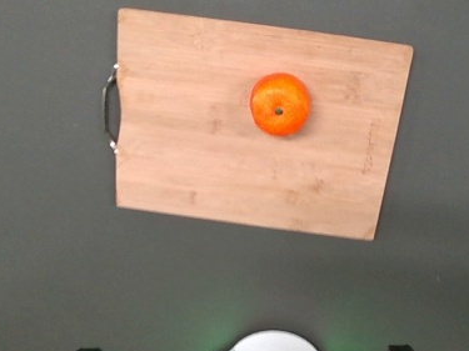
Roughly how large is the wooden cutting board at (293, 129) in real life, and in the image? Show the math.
Real size ~ 32.5 cm
Edge pixels: (121, 106), (393, 143)
Size in pixels = sqrt((393 - 121)**2 + (143 - 106)**2) = 275 px
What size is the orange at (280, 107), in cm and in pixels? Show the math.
Real size ~ 6.6 cm
Edge pixels: (280, 73), (280, 135)
Size in pixels = 135 - 73 = 62 px
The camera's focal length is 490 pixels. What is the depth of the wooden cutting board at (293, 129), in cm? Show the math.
Distance from the camera = focal length * real size / size in pixels = 490 * 32.5 / 275 = 57.9 cm
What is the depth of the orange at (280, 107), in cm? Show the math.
Distance from the camera = focal length * real size / size in pixels = 490 * 6.6 / 62 = 52.2 cm
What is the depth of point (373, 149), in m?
0.57
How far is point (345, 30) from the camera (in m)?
0.54
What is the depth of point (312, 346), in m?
0.68
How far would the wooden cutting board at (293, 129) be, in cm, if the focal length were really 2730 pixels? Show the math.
Distance from the camera = focal length * real size / size in pixels = 2730 * 32.5 / 275 = 322.6 cm
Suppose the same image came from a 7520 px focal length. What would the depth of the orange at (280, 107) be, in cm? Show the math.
Distance from the camera = focal length * real size / size in pixels = 7520 * 6.6 / 62 = 800.5 cm
